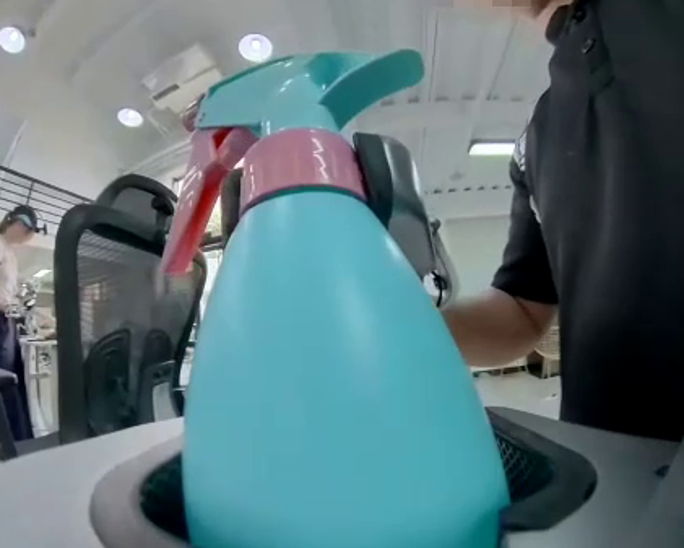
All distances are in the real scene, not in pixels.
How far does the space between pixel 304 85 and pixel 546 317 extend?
15.01 inches

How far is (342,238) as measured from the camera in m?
0.063

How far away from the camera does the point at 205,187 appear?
12.3 centimetres

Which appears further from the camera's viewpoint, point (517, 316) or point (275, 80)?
point (517, 316)

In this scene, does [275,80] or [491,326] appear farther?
[491,326]

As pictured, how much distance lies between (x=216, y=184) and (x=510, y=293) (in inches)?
14.18

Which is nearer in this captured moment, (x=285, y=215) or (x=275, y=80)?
(x=285, y=215)

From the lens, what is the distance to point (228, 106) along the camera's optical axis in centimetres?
12.3

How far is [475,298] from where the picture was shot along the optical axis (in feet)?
1.002

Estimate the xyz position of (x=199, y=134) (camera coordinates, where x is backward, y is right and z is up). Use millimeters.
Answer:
(-130, -87, 86)

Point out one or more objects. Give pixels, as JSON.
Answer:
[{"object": "teal spray bottle", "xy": [337, 413]}]

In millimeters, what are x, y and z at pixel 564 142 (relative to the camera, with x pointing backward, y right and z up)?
(-171, 211, 132)

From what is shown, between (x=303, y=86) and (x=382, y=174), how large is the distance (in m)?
0.070

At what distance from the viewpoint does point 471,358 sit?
28.0 cm

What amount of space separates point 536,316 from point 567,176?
19.6cm

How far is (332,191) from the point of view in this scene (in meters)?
0.074

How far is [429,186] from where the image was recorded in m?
3.378

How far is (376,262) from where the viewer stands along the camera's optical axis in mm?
61
